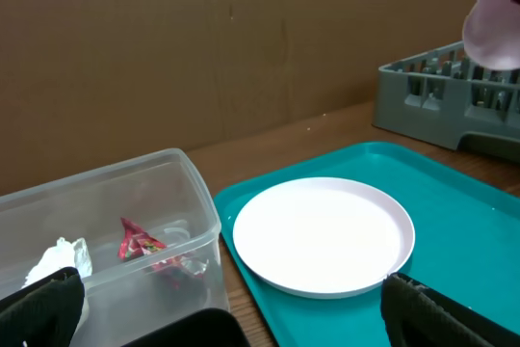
The forward offset of the smaller white dish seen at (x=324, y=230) from the gripper's fingertips along the gripper's pointing direction is 216 millimeters.
The left-right offset of the smaller white dish with respect to the end effector is 101 millimeters right.
